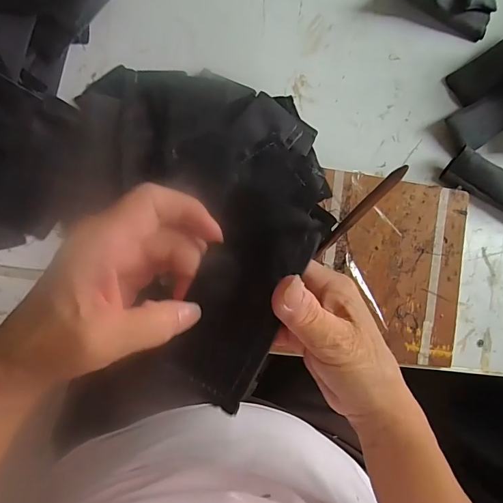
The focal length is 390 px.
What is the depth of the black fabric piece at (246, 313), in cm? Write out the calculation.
Edges: (292, 204), (203, 393)
True size ≈ 11.2 cm
Size in pixels = √((292 - 203)² + (393 - 204)²) = 209 px
Distance from the camera = focal length × true size / size in pixels = 390 × 11.2 / 209 = 20.9 cm
